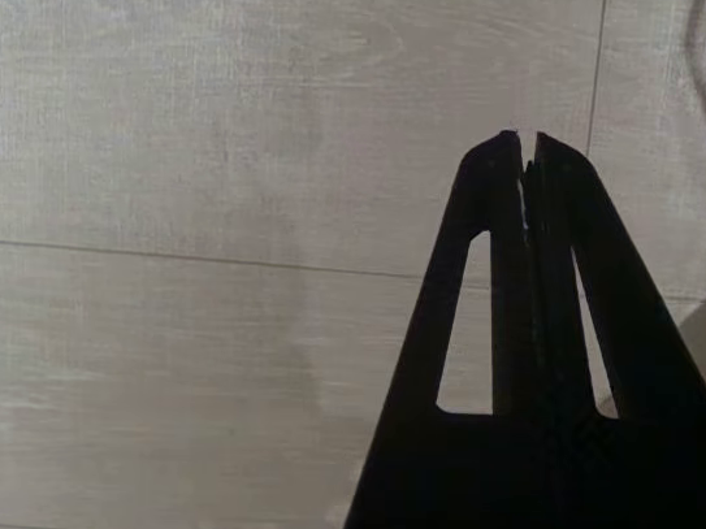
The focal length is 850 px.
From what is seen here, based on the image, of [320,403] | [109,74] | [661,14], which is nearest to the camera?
[661,14]

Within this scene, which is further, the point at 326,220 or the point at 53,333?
the point at 53,333

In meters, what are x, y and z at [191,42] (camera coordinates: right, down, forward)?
(-0.094, -0.133, 0.505)

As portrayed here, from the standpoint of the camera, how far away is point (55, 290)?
562mm

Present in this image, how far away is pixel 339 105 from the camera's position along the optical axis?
503mm

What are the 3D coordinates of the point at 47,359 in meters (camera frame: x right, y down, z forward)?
(-0.195, 0.060, 0.576)

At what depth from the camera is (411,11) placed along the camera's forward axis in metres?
0.482

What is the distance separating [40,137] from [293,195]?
0.158m

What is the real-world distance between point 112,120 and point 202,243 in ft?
0.301

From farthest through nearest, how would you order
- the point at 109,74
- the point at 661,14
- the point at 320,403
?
1. the point at 320,403
2. the point at 109,74
3. the point at 661,14

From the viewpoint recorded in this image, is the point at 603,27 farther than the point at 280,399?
No

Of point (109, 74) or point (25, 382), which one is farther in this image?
point (25, 382)

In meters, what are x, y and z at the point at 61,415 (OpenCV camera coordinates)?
(-0.188, 0.097, 0.587)

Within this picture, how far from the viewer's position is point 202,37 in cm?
50.3

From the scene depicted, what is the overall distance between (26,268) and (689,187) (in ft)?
1.365

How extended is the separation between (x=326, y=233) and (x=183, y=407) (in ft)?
0.499

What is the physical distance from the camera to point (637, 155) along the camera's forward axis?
487 mm

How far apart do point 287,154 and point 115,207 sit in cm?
11.4

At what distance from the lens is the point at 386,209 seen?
0.517 meters

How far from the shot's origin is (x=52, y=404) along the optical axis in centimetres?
58.6

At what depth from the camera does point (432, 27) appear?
19.02 inches

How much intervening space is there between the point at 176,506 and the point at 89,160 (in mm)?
237

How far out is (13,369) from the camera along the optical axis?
582mm
